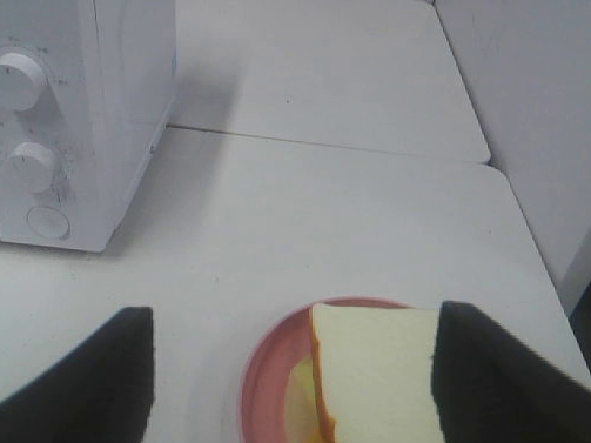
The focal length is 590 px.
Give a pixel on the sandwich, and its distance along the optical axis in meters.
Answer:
[378,398], 0.389 meters

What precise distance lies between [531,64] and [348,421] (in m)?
0.490

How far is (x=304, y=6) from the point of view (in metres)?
1.064

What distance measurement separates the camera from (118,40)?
1.538ft

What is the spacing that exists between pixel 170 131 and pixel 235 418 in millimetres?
386

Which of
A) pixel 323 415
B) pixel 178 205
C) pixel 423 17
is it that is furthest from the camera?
pixel 423 17

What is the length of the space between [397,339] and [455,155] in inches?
14.67

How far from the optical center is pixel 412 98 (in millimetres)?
840

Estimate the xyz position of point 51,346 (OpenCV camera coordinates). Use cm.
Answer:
(-19.0, 9.6, 46.5)

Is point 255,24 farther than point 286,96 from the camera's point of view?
Yes

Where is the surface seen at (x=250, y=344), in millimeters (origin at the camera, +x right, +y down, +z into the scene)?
(-36, 101, 486)

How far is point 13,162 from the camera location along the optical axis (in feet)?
1.442

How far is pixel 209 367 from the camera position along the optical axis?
1.528 feet

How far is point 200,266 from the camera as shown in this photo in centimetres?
54.4

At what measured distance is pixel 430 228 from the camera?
62.3cm

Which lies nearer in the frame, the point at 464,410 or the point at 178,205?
the point at 464,410

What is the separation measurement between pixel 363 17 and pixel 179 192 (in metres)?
0.605

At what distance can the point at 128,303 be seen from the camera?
1.649 feet
